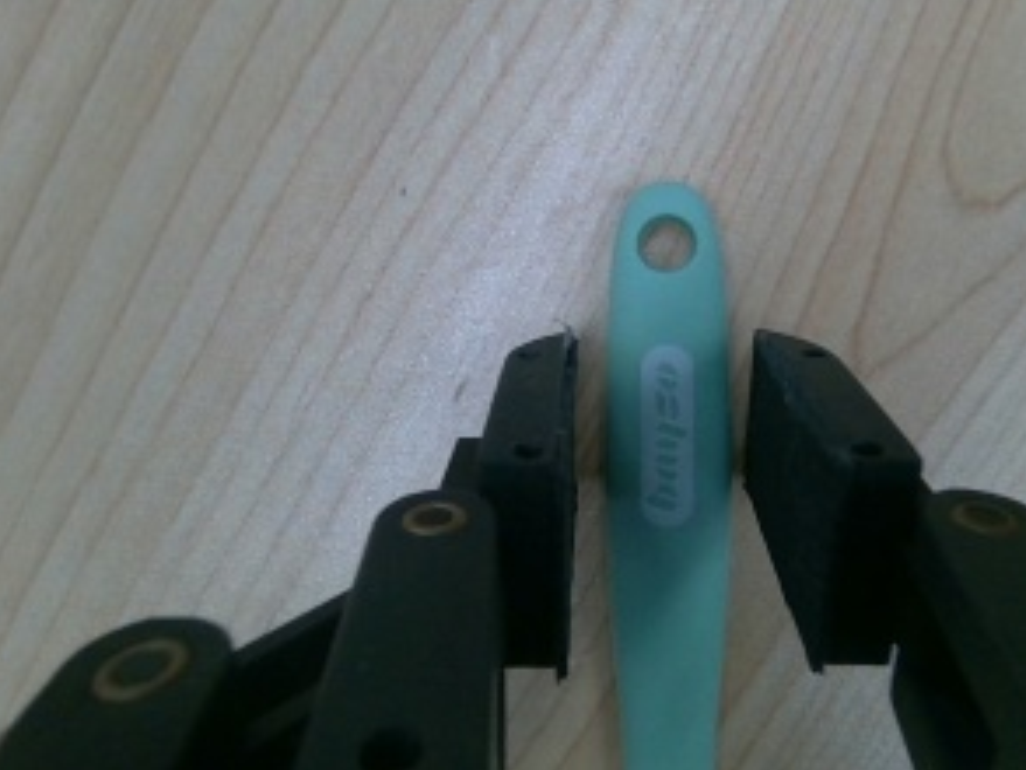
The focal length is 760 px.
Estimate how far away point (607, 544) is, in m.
0.09
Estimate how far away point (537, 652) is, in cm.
7.7
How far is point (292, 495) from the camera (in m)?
0.12
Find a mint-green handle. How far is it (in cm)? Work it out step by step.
Pixel: (670, 320)
Endpoints: (607, 477), (726, 477)
Size in pixels = 726 - 607 = 119 px
True size ≈ 1.4 cm
Distance = focal length · true size / size in pixels = 760 · 1.4 / 119 = 8.9 cm
